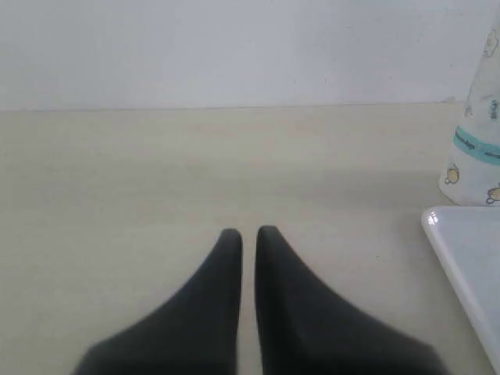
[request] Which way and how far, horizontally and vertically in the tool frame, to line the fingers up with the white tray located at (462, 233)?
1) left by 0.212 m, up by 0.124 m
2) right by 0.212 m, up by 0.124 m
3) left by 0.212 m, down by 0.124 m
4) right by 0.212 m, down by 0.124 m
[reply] 4
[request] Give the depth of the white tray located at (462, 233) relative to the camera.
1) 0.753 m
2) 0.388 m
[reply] 2
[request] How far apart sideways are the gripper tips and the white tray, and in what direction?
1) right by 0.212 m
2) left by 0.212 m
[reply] 1
